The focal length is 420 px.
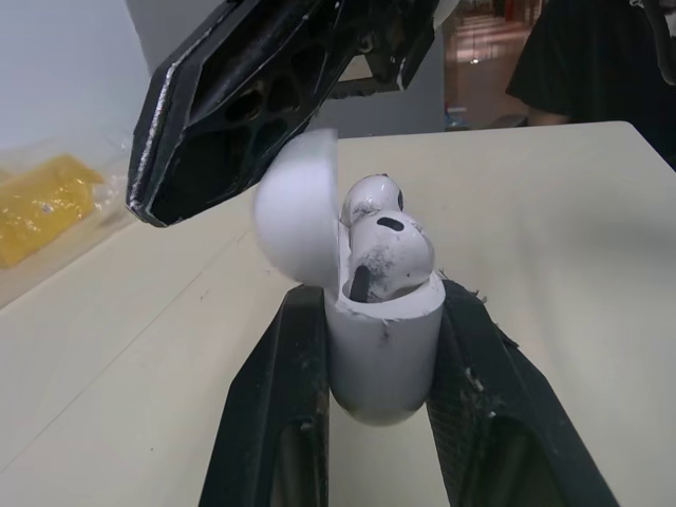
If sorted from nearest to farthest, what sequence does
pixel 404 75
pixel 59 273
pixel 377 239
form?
pixel 377 239
pixel 404 75
pixel 59 273

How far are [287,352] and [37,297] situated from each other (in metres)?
0.391

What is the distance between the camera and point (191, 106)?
70 mm

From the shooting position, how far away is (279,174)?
0.226ft

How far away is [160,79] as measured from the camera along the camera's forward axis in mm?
71

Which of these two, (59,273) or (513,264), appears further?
(59,273)

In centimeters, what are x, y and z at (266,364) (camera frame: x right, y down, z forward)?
(-1.1, 1.7, 6.4)

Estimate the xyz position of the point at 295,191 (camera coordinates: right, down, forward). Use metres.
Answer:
(-0.007, -0.010, 0.068)

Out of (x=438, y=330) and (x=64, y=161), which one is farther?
(x=64, y=161)

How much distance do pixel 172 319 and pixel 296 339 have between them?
25.5 centimetres

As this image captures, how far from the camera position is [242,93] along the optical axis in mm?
74

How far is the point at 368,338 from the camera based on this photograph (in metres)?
0.065

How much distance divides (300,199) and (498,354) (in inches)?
1.55

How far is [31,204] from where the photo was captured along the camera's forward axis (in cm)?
45.9

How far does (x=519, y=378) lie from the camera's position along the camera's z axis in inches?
2.41

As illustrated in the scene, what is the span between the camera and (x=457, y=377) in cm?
6.3

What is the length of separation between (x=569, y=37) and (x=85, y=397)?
0.970 metres

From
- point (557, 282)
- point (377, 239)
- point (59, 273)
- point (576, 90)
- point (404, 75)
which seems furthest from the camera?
point (576, 90)

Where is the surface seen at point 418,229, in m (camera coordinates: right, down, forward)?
(0.013, -0.004, 0.070)

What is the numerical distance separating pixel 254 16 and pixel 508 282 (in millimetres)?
232

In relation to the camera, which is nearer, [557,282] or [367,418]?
[367,418]

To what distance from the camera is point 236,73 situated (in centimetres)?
7.3
